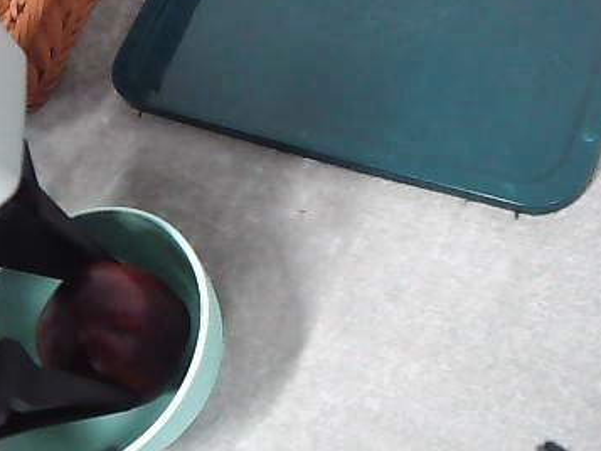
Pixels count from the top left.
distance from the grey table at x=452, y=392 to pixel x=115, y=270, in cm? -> About 15.2 cm
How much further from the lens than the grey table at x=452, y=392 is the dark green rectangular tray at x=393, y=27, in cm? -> About 8.1 cm
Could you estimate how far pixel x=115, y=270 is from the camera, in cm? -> About 32.1 cm
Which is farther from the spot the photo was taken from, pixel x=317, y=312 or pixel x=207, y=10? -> Pixel x=207, y=10
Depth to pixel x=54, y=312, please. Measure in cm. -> About 31.4 cm
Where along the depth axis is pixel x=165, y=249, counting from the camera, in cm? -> About 33.4 cm
